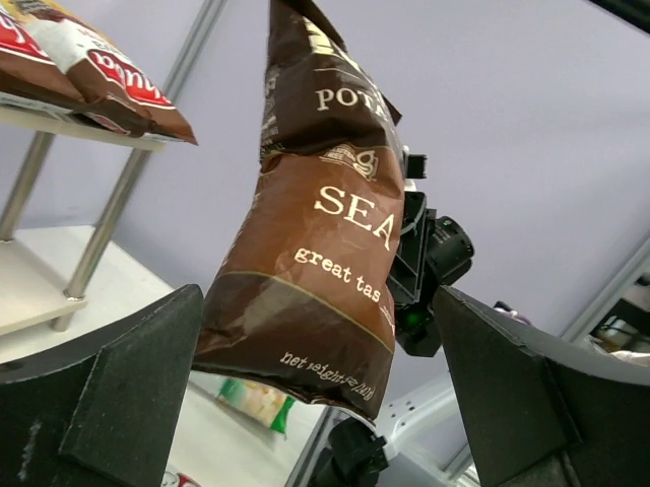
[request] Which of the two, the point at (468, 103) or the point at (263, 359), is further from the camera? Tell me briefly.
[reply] the point at (468, 103)
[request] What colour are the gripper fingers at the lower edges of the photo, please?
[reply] Black or dark grey.
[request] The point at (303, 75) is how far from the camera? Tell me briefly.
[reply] About 235 millimeters from the camera.
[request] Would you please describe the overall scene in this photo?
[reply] A brown snack bag with pale lettering is in the middle of the view, between two dark gripper fingers at the lower edges. Behind it are black mechanical parts and a plain pale wall. To the left, more packaged snacks sit on a light shelf with metal posts, and a green and white packet lies on a lower surface.
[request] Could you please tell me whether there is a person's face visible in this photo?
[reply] No, there is no person's face visible in the photo.
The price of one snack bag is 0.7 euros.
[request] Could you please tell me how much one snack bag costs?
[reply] One snack bag costs 0.7 euros.
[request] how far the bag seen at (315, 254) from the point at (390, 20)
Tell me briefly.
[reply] It's about 787 millimeters.
